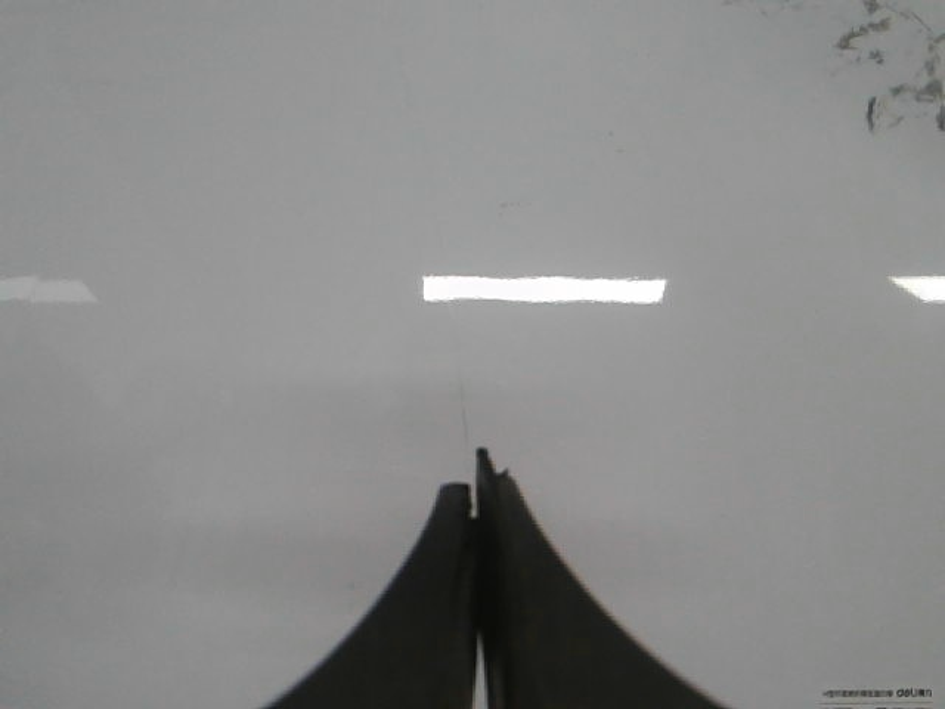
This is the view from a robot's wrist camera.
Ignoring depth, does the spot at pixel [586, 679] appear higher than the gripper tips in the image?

no

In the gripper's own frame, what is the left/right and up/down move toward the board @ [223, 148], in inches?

left 4.4 inches; up 1.4 inches

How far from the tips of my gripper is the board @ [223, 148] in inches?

10.2 inches

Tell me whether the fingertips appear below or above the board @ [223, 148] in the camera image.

below

